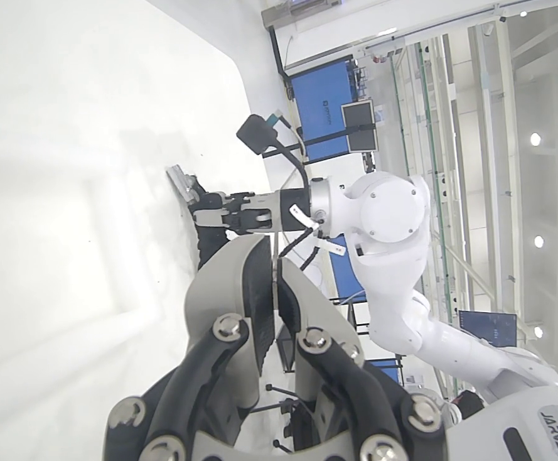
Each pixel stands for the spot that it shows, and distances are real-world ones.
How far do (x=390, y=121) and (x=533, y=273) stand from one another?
135.28 inches

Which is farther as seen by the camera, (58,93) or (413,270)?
(413,270)

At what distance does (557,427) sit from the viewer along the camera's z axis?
34.4 cm

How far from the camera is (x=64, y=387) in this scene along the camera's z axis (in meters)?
0.216

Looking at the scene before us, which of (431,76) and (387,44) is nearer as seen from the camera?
(387,44)

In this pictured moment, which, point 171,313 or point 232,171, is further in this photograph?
point 232,171

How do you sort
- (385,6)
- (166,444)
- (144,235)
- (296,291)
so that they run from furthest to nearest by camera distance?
(385,6) → (144,235) → (296,291) → (166,444)

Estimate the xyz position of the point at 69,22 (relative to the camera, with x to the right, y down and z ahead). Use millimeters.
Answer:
(-209, -209, 299)

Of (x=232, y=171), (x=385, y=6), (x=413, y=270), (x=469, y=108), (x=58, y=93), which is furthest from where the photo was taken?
(x=469, y=108)

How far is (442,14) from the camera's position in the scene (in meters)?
3.568

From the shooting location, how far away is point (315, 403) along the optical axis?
0.085 metres

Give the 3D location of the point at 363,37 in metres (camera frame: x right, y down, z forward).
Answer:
(1.066, -2.444, 3.955)

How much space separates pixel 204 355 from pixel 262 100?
12.877 ft

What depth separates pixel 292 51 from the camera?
4307 mm

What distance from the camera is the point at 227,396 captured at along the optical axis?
0.280 feet

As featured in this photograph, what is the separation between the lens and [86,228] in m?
0.254

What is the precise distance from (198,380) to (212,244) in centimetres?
34.9

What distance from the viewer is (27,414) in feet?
0.612

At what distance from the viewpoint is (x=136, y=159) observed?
35.7cm

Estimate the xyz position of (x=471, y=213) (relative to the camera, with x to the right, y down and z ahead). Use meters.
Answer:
(3.355, -0.298, 5.231)

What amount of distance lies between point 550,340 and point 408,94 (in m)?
4.644

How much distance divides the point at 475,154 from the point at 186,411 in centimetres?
612.9

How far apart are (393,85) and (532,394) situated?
562.7 cm
